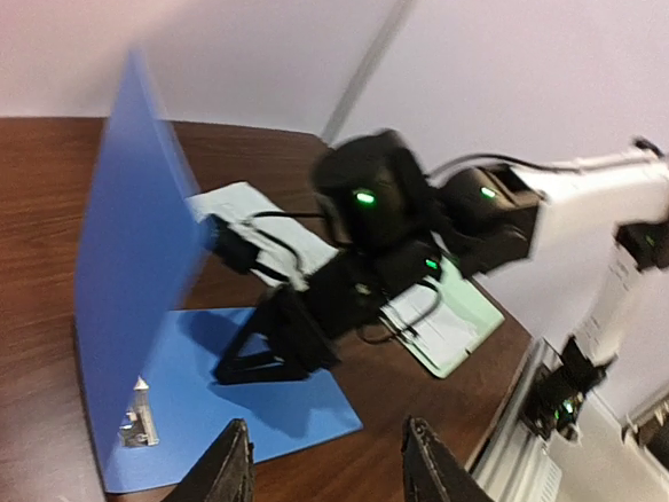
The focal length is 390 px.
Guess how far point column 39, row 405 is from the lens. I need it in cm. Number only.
21.3
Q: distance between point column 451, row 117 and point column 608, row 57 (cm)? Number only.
38.1
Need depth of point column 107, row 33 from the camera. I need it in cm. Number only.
45.2
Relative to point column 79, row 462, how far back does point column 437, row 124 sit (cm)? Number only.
64.5
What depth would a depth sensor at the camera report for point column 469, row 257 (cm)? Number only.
26.7
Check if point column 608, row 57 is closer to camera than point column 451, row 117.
yes
